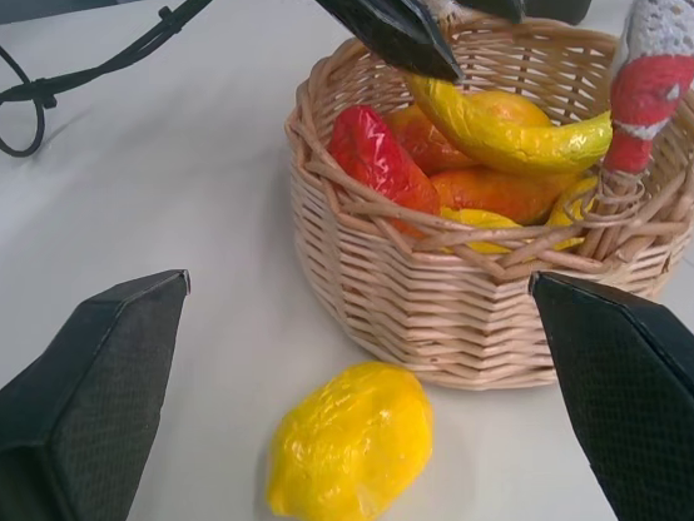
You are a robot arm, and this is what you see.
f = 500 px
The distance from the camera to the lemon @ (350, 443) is 179mm.
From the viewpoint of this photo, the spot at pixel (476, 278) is 183mm away.
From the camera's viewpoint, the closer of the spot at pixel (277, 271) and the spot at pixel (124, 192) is the spot at pixel (277, 271).
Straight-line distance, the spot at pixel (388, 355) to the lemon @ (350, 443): 62mm.
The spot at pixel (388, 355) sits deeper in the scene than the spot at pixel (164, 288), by 147mm.
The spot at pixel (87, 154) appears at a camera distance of 369mm.
